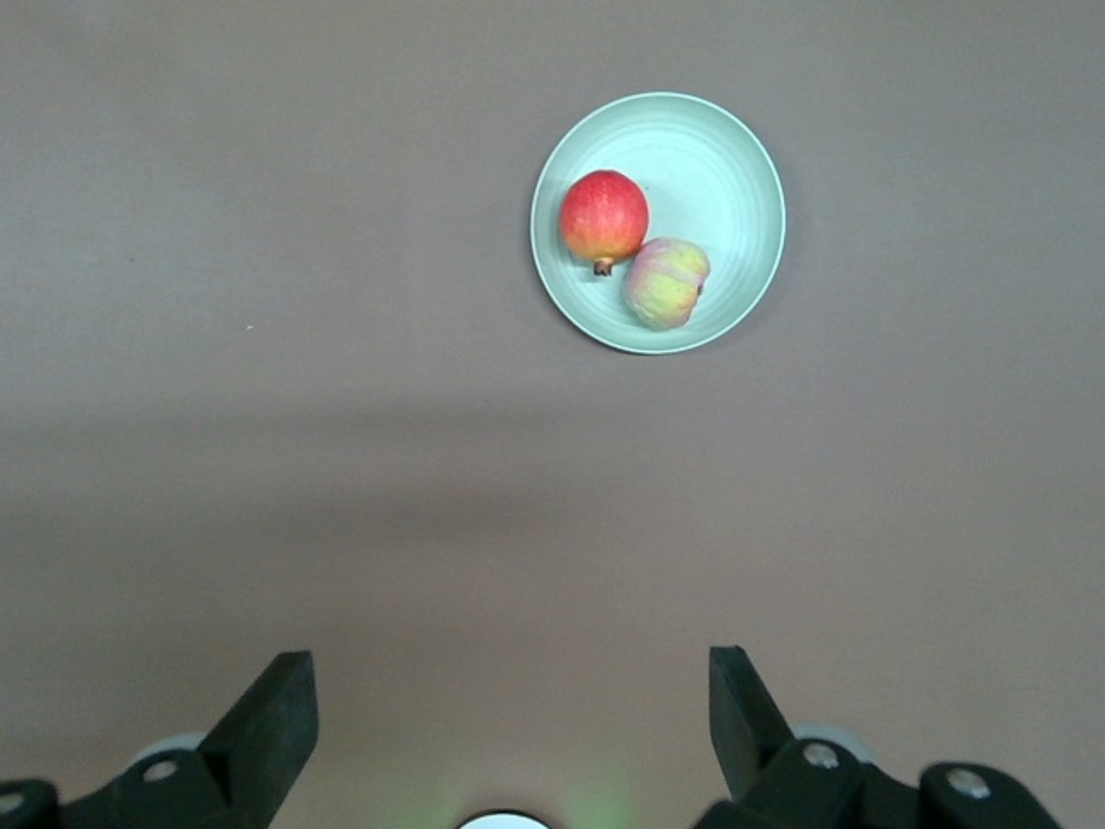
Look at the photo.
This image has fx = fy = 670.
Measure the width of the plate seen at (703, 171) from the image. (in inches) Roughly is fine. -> 9 inches
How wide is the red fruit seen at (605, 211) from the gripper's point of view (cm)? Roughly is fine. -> Looks like 7 centimeters.
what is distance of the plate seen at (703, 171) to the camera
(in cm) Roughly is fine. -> The camera is 60 centimeters from the plate seen at (703, 171).
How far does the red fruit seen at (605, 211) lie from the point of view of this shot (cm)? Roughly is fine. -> That's 54 centimeters.
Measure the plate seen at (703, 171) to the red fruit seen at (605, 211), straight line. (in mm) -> About 121 millimeters.
